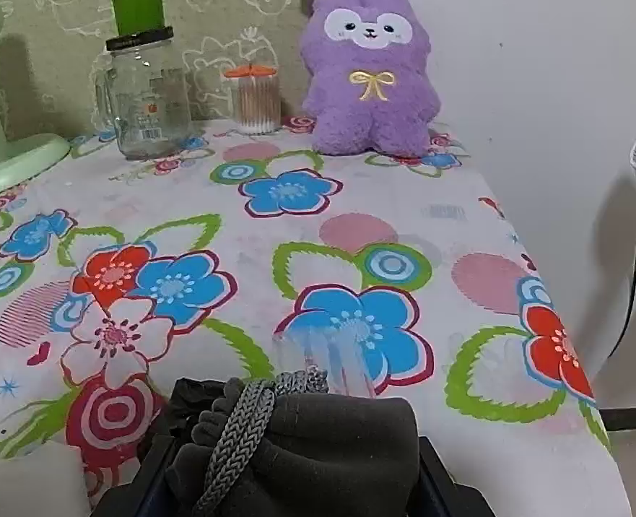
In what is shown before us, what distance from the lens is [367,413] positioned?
3.89 inches

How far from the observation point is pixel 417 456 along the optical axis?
94 millimetres

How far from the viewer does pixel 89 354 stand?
214 millimetres

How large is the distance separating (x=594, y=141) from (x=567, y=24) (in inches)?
6.98

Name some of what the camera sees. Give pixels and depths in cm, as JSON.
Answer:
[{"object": "purple plush toy", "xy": [371, 74], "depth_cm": 41.1}, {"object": "green lid", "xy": [139, 13], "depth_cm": 37.9}, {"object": "small cotton-swab jar", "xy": [255, 99], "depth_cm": 47.9}, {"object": "dark grey knit pouch", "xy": [324, 510], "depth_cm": 8.0}]

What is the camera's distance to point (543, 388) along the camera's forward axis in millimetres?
194

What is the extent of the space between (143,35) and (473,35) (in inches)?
15.20

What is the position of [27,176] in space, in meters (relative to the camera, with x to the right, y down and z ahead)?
(-0.347, -0.115, 0.454)

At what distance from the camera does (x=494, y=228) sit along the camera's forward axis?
322 millimetres

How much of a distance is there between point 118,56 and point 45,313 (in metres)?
0.290

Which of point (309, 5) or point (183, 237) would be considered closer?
point (183, 237)

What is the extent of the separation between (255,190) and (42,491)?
11.30 inches

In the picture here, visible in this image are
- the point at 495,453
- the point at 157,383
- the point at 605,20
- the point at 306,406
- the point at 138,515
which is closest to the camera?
the point at 138,515

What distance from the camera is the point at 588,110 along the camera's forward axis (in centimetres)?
52.7

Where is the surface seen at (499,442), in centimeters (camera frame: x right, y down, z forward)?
(8.0, 7.6, 16.9)

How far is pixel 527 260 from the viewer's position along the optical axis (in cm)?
29.1

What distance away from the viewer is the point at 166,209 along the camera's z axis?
1.149 ft

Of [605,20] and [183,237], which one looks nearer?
[183,237]
